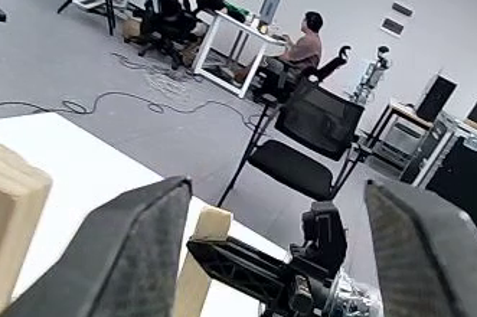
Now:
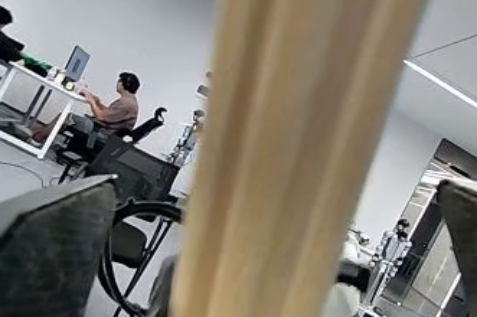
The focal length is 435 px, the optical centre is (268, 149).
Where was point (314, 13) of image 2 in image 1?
moved
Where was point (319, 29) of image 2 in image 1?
moved
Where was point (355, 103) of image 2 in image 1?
moved
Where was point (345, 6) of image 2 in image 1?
moved
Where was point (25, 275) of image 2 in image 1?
on the gripper
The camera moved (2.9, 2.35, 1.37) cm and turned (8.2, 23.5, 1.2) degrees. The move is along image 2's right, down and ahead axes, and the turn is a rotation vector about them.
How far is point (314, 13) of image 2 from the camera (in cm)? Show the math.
Same point in image 1: it moved, so can't triangulate
Estimated depth ≈ 7.2 cm
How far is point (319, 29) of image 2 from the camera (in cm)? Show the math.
Same point in image 1: it moved, so can't triangulate
Estimated depth ≈ 7.3 cm
